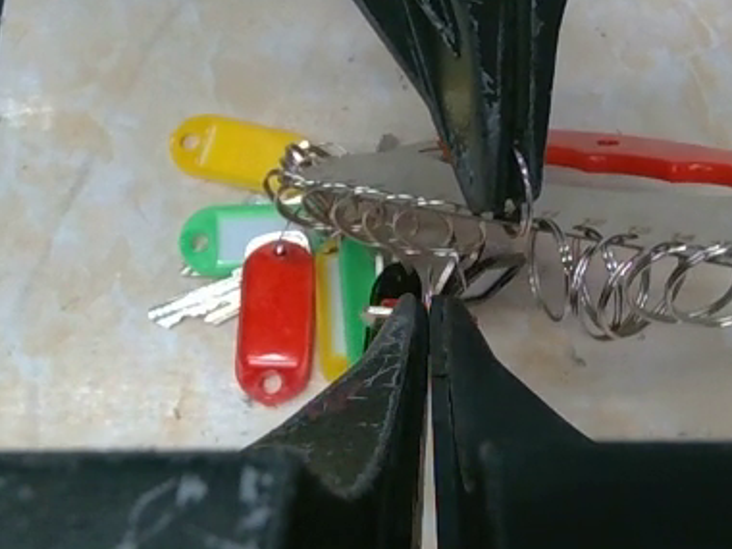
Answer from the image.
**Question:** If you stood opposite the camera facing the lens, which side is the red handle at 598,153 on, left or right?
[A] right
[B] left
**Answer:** B

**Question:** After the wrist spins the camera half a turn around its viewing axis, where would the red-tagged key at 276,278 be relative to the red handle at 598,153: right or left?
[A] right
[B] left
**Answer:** A

